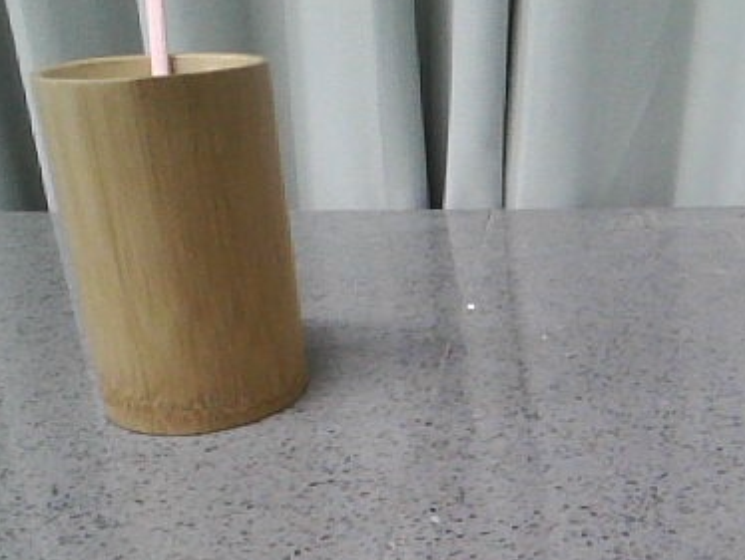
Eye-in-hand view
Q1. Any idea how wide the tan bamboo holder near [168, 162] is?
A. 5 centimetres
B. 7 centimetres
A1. B

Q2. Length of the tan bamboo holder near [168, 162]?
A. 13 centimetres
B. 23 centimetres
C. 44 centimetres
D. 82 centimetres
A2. A

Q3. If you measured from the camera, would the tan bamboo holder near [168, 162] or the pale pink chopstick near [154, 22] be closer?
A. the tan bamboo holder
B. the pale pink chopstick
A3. A

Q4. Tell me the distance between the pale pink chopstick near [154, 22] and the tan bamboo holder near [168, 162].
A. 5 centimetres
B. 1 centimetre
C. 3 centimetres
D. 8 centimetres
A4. D

